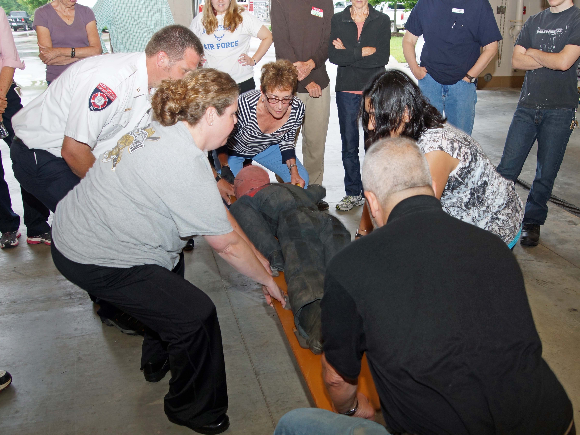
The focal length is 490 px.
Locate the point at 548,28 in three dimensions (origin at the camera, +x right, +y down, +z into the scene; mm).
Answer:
(1730, -1263, 3162)

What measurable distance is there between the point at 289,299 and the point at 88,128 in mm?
1267

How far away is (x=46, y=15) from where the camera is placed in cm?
391

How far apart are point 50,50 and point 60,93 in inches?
70.4

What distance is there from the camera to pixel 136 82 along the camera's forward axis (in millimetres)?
2410

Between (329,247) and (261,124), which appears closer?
(329,247)

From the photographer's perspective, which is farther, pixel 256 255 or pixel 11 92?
pixel 11 92

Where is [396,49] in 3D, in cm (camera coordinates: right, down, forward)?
(417, -656, 1874)

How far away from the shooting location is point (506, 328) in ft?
3.37

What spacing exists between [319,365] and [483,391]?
33.3 inches

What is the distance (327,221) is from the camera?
7.86 feet

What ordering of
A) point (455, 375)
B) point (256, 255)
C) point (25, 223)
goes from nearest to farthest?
1. point (455, 375)
2. point (256, 255)
3. point (25, 223)

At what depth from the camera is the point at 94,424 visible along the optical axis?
2105 millimetres

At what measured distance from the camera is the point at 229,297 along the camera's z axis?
301 cm

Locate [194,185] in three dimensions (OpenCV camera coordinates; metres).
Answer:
(-0.33, -0.11, 1.70)

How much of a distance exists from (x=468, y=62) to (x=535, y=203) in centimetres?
119

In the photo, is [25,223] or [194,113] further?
[25,223]

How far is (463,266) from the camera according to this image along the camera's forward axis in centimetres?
104

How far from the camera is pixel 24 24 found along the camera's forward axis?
457 inches

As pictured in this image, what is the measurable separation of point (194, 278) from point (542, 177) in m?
2.53

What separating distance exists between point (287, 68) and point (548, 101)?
5.83 feet

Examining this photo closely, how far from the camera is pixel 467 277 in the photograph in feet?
3.40

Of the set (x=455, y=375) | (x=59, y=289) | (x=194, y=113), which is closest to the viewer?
(x=455, y=375)
